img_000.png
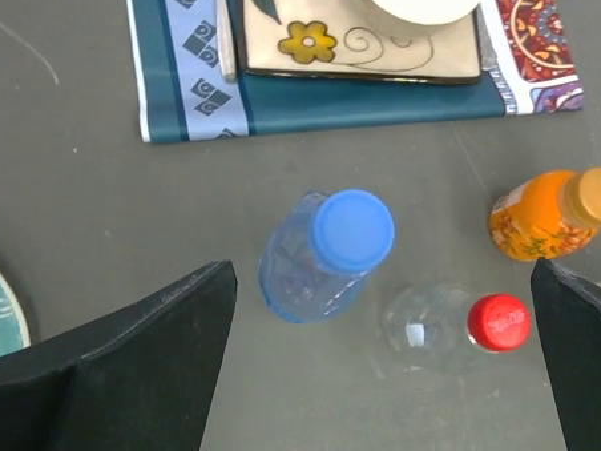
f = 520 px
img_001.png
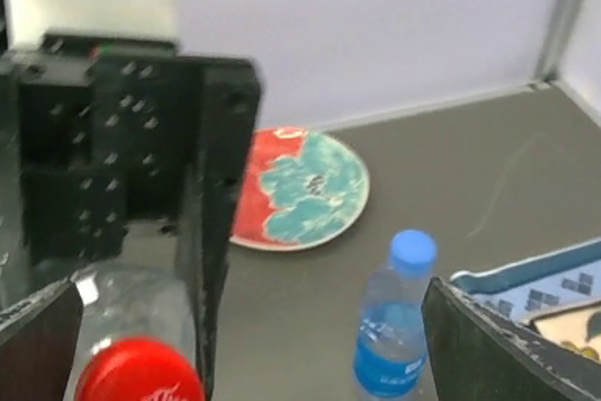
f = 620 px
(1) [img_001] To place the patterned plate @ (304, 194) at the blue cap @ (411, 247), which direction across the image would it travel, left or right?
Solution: right
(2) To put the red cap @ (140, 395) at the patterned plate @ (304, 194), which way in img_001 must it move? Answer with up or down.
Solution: up
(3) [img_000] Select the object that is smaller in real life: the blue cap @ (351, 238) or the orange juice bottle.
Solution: blue cap
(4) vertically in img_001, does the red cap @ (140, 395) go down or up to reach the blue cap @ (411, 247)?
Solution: up
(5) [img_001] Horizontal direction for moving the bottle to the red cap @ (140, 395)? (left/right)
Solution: left
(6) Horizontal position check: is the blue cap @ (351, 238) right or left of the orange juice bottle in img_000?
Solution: left
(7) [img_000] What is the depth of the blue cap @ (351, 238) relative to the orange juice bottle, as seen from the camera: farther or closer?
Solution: closer
